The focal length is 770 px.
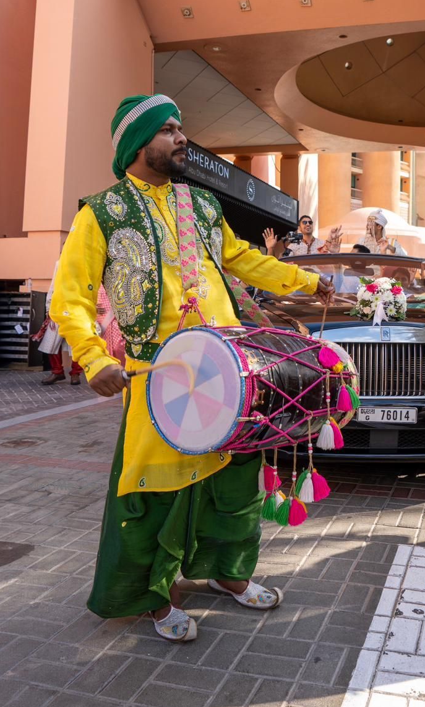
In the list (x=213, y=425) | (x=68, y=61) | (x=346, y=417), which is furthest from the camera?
(x=68, y=61)

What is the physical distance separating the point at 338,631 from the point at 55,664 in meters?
1.10

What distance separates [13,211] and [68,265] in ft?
44.5

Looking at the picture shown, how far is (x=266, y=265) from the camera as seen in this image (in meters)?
3.40

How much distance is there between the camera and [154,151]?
3.04m

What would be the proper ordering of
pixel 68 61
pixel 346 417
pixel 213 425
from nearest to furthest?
1. pixel 213 425
2. pixel 346 417
3. pixel 68 61

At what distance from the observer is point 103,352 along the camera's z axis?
276 cm

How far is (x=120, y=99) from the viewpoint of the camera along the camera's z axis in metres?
13.5

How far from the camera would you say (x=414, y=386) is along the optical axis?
5190mm

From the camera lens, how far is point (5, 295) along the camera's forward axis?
1350 cm

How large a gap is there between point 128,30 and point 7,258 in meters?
4.58

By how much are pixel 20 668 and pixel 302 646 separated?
1.05m

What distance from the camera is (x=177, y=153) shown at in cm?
306

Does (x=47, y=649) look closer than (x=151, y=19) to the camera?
Yes

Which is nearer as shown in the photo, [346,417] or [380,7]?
[346,417]

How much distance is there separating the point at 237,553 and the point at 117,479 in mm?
616

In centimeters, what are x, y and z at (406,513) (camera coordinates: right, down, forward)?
(119, 98, 473)

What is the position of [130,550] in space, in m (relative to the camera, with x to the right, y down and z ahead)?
(-0.32, 0.76, 2.97)

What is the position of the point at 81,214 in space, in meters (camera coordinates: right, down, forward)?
(-0.51, -0.54, 2.97)

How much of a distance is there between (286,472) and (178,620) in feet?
9.06

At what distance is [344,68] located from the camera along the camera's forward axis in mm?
21277

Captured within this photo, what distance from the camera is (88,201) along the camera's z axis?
3.03m

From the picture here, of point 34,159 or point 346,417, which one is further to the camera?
point 34,159
